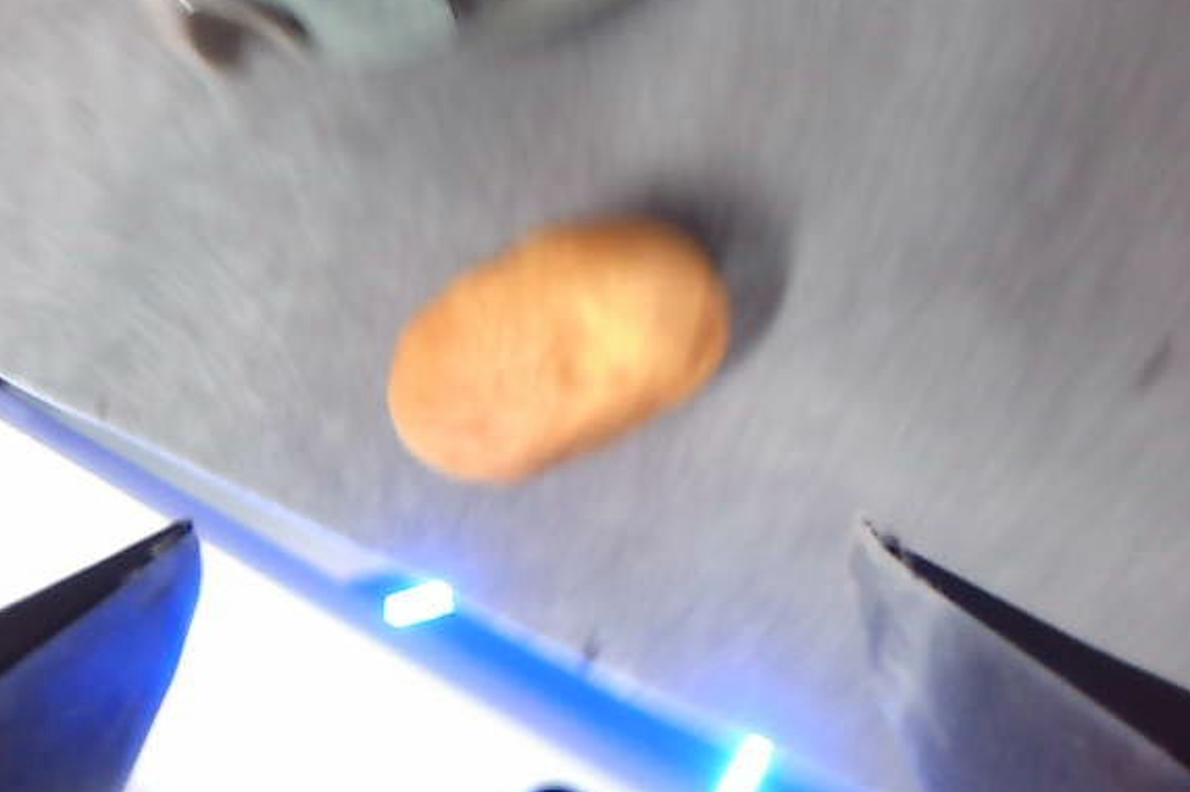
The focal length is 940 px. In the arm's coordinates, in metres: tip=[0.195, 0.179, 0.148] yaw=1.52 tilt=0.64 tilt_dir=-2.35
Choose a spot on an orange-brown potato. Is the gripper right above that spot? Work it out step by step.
Orange-brown potato: pixel (595, 326)
Spot straight below the gripper: (805, 498)
Error right in the picture ≈ -0.039 m
Error up in the picture ≈ 0.043 m
Picture right, in the arm's axes = (cos(yaw), sin(yaw)) = (cos(1.52), sin(1.52)) = (0.051, 0.999)
Picture up, in the arm's axes = (-sin(yaw), cos(yaw)) = (-0.999, 0.051)
Move = error right × picture right + error up × picture up = -0.039 × (0.051, 0.999) + 0.043 × (-0.999, 0.051) = (-0.045, -0.037) m
Target = tip + move = (0.195, 0.179) + (-0.045, -0.037) = (0.150, 0.142) m
Distance to move = √((-0.045)² + (-0.037)²) = 0.058 m
Lined up (within 0.02 m)? 0.058 ≥ 0.02, so no
